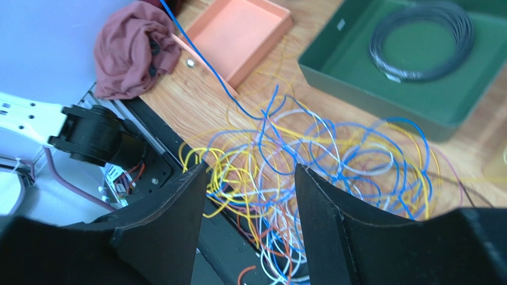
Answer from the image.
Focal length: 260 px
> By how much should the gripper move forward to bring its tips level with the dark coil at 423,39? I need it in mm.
246 millimetres
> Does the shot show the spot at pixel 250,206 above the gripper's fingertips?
No
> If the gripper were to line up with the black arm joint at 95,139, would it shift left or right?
Left
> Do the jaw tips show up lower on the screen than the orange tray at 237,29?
Yes
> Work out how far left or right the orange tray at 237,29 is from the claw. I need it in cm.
Left 2.5 centimetres
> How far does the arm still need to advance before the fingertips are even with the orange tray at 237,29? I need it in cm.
41.1 centimetres
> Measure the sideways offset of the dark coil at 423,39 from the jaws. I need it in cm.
Right 23.6 centimetres
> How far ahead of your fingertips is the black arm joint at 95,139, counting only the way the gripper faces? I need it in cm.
15.6 centimetres
